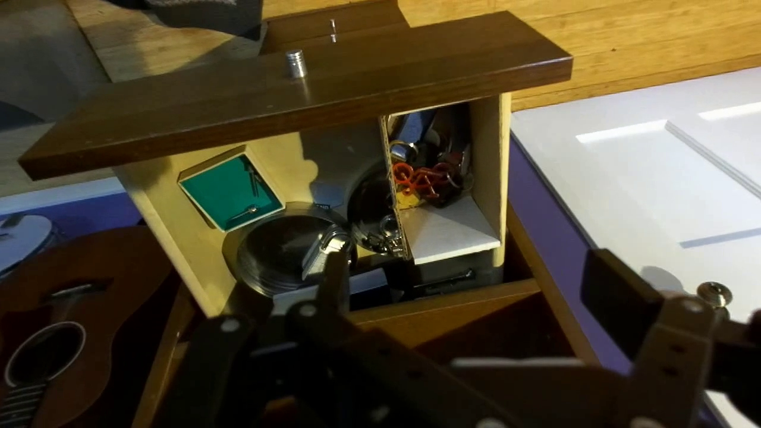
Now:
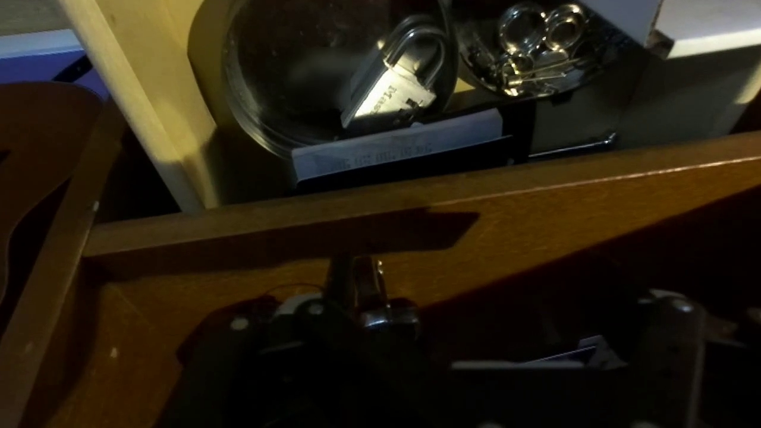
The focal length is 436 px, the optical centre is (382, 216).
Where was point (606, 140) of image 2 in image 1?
[467, 274]
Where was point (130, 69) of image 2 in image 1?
[195, 277]
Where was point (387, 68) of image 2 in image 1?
[321, 251]
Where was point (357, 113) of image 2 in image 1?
[309, 272]
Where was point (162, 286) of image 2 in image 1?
hidden
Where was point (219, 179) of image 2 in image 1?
[236, 312]
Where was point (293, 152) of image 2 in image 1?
[274, 297]
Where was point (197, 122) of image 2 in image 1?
[225, 285]
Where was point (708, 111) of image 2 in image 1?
[490, 267]
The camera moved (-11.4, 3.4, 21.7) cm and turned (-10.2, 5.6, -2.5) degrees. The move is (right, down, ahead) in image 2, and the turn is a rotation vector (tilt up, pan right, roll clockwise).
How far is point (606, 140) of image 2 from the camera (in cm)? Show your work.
In image 1: (467, 274)
Lens distortion: small
Without the rotation = (467, 274) rotated by (10.2, -5.6, 2.5) degrees = (422, 198)
Parallax in x = 422 - 606 = -184 px
Pixels from centre = 422 - 382 = 40 px
Depth = (focal length * move right - pixels from centre * move ahead) / parallax = (436 * (-11.4) - 40 * 21.7) / (-184) = (-4970.4 - 868) / (-184) = -5838.4 / (-184) = 31.7 cm
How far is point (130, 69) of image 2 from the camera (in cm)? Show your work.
In image 1: (195, 277)
Lens distortion: small
Without the rotation = (195, 277) rotated by (10.2, -5.6, 2.5) degrees = (143, 191)
Parallax in y = 191 - 69 = 122 px
Pixels from centre = 191 - 216 = -25 px
Depth = (focal length * move down - pixels from centre * move ahead) / parallax = (436 * 3.4 - (-25) * 21.7) / 122 = (1482.4 - (-542.5)) / 122 = 2024.9 / 122 = 16.6 cm
